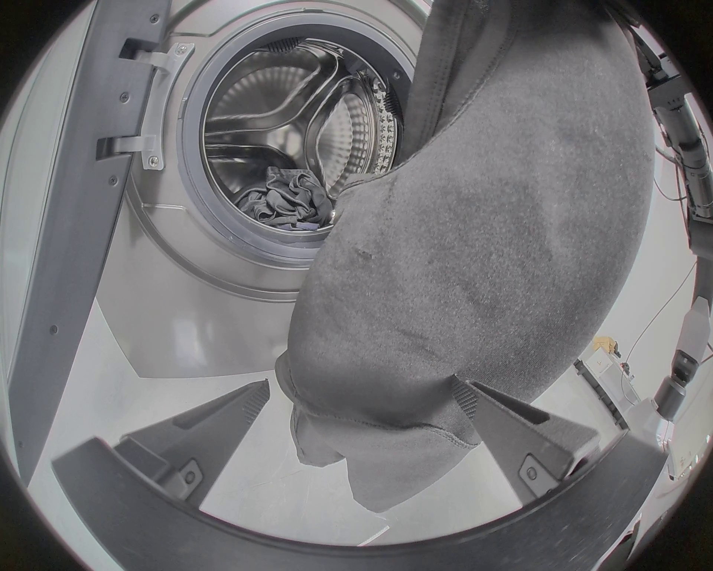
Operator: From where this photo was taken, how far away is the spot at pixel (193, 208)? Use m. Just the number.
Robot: 0.164
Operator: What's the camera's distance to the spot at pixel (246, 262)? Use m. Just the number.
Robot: 0.234
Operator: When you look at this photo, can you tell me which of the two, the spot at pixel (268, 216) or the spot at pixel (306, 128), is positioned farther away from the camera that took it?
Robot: spot at pixel (306, 128)
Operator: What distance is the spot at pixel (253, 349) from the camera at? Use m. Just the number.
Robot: 0.334
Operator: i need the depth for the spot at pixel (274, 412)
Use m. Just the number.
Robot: 0.346
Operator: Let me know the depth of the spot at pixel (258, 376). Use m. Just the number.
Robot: 0.388
